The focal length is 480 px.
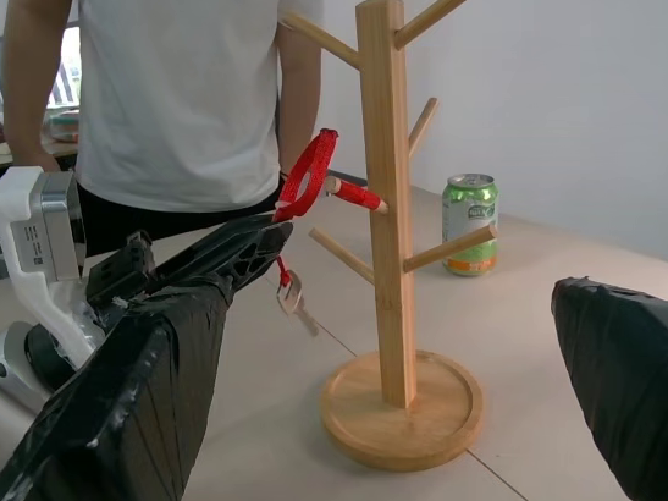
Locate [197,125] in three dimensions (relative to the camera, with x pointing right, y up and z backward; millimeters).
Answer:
(-216, 198, -762)

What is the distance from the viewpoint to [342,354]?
0.457m

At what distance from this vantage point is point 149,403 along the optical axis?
64 millimetres

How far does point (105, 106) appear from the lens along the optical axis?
2.417 ft

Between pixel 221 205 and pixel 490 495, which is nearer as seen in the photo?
pixel 490 495

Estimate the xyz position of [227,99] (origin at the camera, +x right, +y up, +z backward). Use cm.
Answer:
(-16.8, 23.8, -76.1)

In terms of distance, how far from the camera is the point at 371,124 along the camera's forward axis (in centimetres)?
27.7

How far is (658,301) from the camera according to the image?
0.077 meters

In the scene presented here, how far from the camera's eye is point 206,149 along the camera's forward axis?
790mm

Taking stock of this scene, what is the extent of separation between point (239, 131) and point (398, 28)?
1.921 ft

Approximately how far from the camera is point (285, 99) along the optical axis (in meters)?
0.841

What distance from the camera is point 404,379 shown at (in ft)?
1.164

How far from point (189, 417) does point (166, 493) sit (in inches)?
0.47

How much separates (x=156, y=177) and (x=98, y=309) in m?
0.613

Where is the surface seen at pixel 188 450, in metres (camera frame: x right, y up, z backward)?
(-0.024, -0.033, -0.079)

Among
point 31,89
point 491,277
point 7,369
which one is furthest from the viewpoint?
point 31,89

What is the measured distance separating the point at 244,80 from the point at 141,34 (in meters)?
0.159

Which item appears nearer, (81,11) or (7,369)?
(7,369)

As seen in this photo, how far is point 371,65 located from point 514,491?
0.277m

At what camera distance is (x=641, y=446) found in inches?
2.80

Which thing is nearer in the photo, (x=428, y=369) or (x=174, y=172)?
(x=428, y=369)

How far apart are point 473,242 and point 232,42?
0.584 metres

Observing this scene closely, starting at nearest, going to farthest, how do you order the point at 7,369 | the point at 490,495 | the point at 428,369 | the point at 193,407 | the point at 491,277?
the point at 193,407
the point at 7,369
the point at 490,495
the point at 428,369
the point at 491,277
